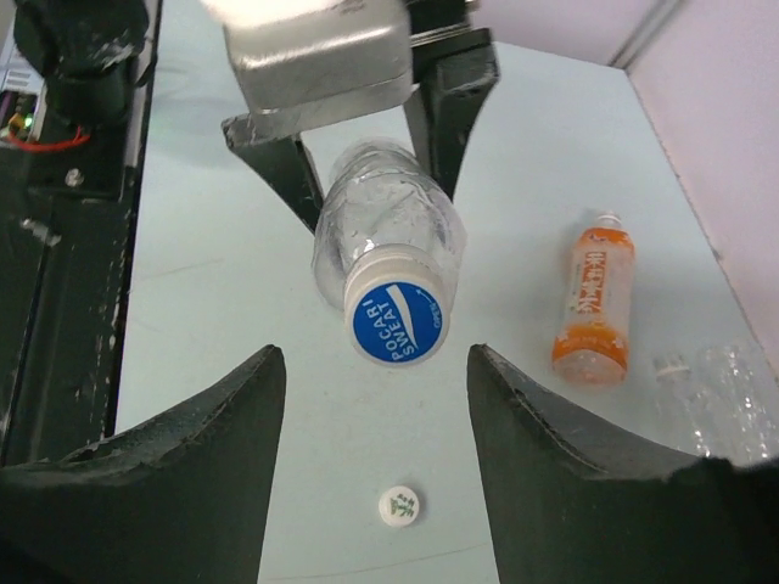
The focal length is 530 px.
(1) Along the approach direction, how far is the orange bottle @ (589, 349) past the fingertips (cm)? Roughly is fine. Leave out the unit.
Solution: 18
(2) Does the hand's line of travel pass the white cap @ (396, 298) at a distance of 3 centimetres or less? Return a boolean.
Solution: True
(3) Would a 2 centimetres advance of the TCP along its approach vector fall short of the white cap @ (396, 298)? Return a boolean.
Solution: False
(4) what's the side-to-side gap from the fingers to the orange bottle
(in cm) Roughly is fine. Leave out the unit. Count right as positive.
Solution: 19
